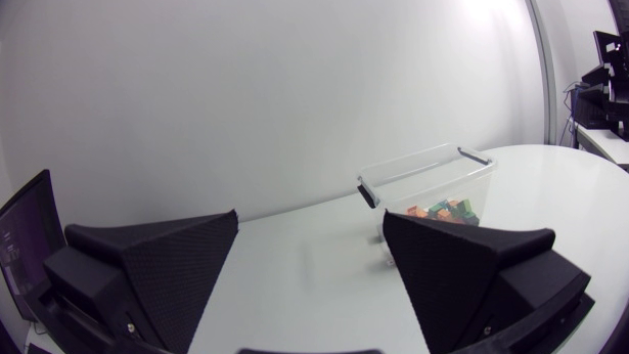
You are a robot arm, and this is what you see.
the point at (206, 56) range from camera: 24.1 in
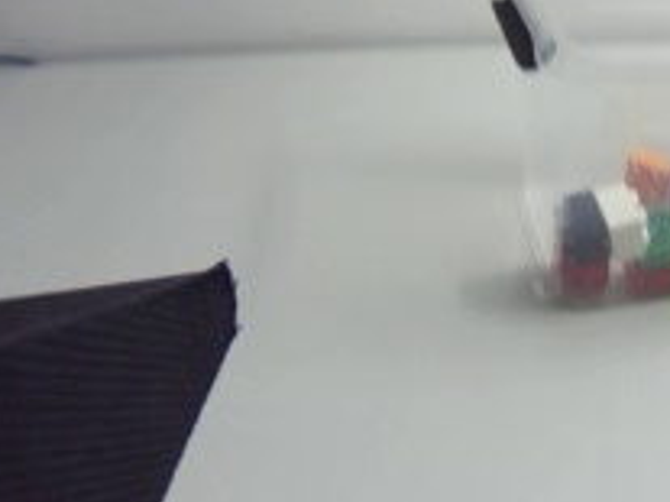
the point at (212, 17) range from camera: 29.1 in
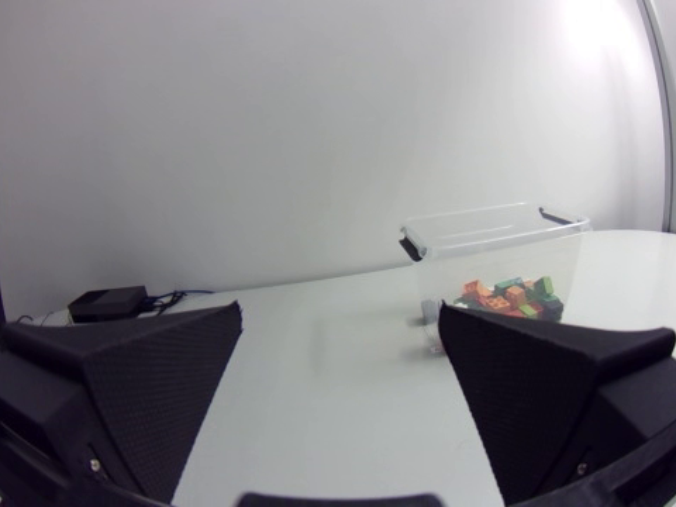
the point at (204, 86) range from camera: 26.3 in
